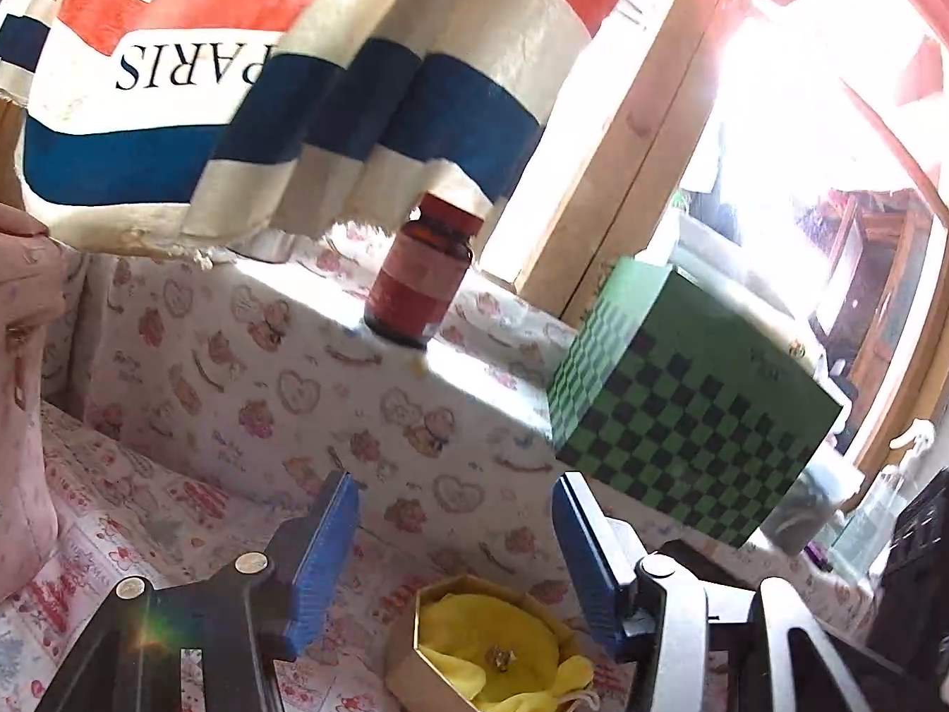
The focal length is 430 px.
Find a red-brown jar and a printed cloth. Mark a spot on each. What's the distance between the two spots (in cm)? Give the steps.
Red-brown jar: pixel (429, 257), depth ≈ 27.8 cm
Printed cloth: pixel (292, 63), depth ≈ 17.4 cm
Gap in the image plane ≈ 11.1 cm
Depth gap = 27.8 - 17.4 = 10.4 cm
Straight-line distance = √(gap in the image plane² + depth gap²) = √(11.1² + 10.4²) = 15.2 cm
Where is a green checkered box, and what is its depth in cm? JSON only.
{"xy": [672, 401], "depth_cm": 23.1}
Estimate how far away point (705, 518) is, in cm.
24.9
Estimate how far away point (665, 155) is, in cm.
36.6
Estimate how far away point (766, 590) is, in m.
0.06
